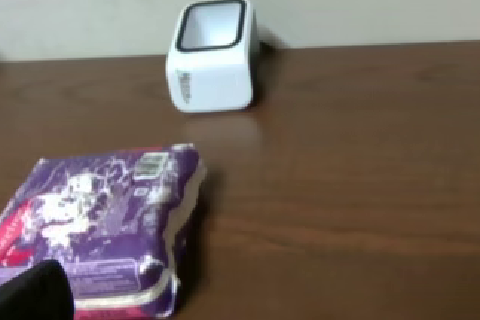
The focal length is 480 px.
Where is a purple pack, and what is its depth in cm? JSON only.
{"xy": [98, 212], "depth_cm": 30.0}
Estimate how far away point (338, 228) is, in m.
0.345
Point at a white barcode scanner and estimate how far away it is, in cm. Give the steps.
Position in the image: (213, 49)
Edges: (168, 55), (254, 55)
Span in pixels = 254 - 168 = 86 px
Real span ≈ 9.0 cm
Distance from the camera = focal length × real span / span in pixels = 480 × 9.0 / 86 = 50.2 cm
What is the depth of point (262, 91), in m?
0.543
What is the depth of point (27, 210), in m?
0.312
